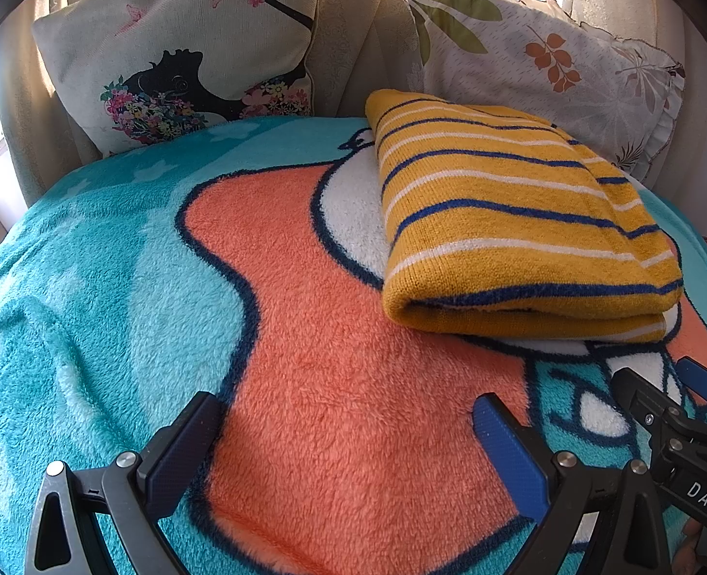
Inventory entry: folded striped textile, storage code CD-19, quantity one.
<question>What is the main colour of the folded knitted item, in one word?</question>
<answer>Yellow</answer>
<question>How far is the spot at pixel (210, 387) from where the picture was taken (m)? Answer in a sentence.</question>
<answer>The z-distance from the camera to the spot at pixel (210, 387) is 0.108 metres.</answer>
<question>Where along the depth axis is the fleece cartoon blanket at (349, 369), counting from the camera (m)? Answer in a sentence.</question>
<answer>The distance from the camera to the fleece cartoon blanket at (349, 369) comes out to 0.114 metres.</answer>
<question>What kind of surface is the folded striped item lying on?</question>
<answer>A fuzzy, colourful blanket</answer>
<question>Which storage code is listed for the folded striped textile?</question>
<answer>The storage code listed is CD-19.</answer>
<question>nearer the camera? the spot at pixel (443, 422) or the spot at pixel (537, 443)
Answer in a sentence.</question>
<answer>Of the spot at pixel (443, 422) and the spot at pixel (537, 443), the shallower in depth is the spot at pixel (537, 443).</answer>
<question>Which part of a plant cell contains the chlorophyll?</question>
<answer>The chloroplasts</answer>
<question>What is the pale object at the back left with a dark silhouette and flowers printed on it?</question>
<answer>A decorative pillow</answer>
